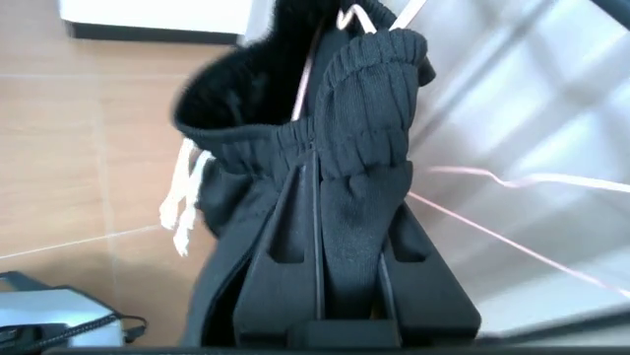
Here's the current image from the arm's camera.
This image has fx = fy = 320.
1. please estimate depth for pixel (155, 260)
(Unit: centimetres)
109.3
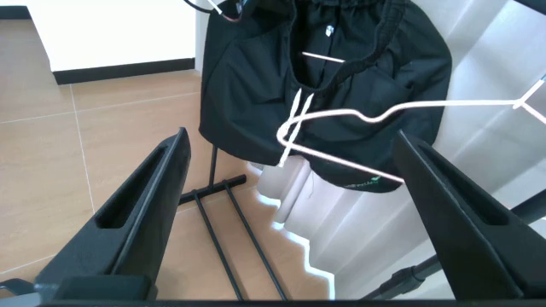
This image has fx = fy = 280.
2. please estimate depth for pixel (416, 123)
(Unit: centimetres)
55.2
